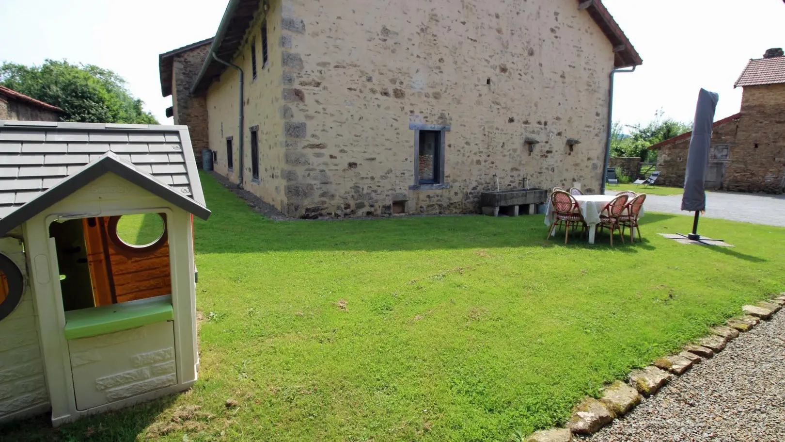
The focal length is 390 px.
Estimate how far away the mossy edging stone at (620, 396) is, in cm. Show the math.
Edges: (608, 386), (633, 407)
Real span: about 23.1 cm
Span in the image = sqrt((633 - 608)^2 + (407 - 386)^2) = 33 px
Distance = focal length * real span / span in the image = 390 * 23.1 / 33 = 273.0 cm
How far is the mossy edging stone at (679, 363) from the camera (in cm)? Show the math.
Edges: (654, 365), (699, 356)
Real span: about 37.2 cm
Span in the image = sqrt((699 - 654)^2 + (365 - 356)^2) = 46 px
Distance = focal length * real span / span in the image = 390 * 37.2 / 46 = 315.4 cm
